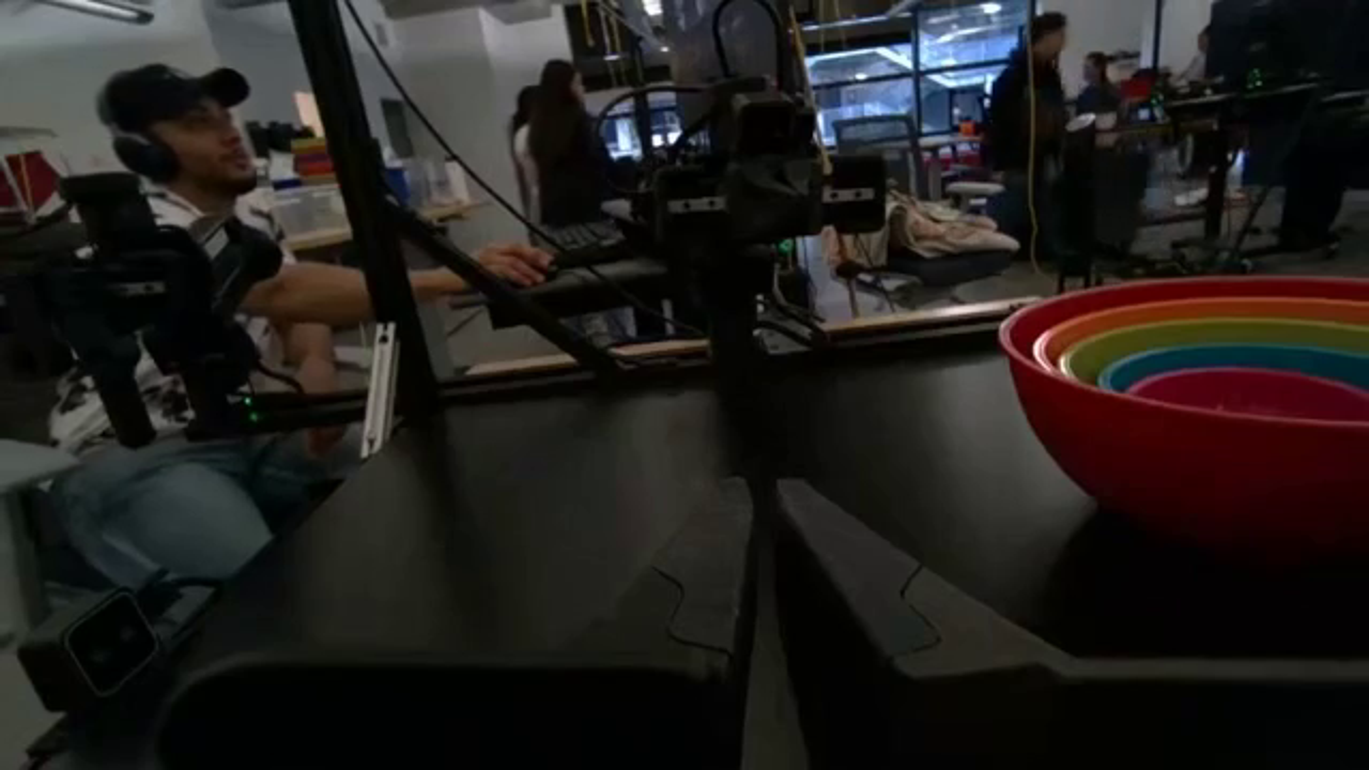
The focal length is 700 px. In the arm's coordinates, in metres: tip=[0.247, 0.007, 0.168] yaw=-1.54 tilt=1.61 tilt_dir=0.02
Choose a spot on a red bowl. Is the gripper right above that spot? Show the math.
Red bowl: pixel (1243, 482)
Going straight down, the gripper lands: below the picture
Gap right in the picture ≈ 0.210 m
Gap up in the picture ≈ 0.165 m
Picture right, in the arm's axes = (cos(yaw), sin(yaw)) = (cos(-1.54), sin(-1.54)) = (0.031, -1.000)
Picture up, in the arm's axes = (-sin(yaw), cos(yaw)) = (1.000, 0.031)
Move = gap right × picture right + gap up × picture up = 0.210 × (0.031, -1.000) + 0.165 × (1.000, 0.031) = (0.172, -0.205) m
Target = tip + move = (0.247, 0.007) + (0.172, -0.205) = (0.419, -0.198) m
Length of the move = √(0.172² + (-0.205)²) = 0.268 m
Lined up (within 0.02 m)? 0.268 ≥ 0.02, so no
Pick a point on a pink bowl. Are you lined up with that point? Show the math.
Pink bowl: pixel (1237, 392)
Going straight down, the gripper lands: below the picture
Gap right in the picture ≈ 0.304 m
Gap up in the picture ≈ 0.292 m
Picture right, in the arm's axes = (cos(yaw), sin(yaw)) = (cos(-1.54), sin(-1.54)) = (0.031, -1.000)
Picture up, in the arm's axes = (-sin(yaw), cos(yaw)) = (1.000, 0.031)
Move = gap right × picture right + gap up × picture up = 0.304 × (0.031, -1.000) + 0.292 × (1.000, 0.031) = (0.301, -0.295) m
Target = tip + move = (0.247, 0.007) + (0.301, -0.295) = (0.548, -0.288) m
Length of the move = √(0.301² + (-0.295)²) = 0.421 m
Lined up (within 0.02 m)? 0.421 ≥ 0.02, so no
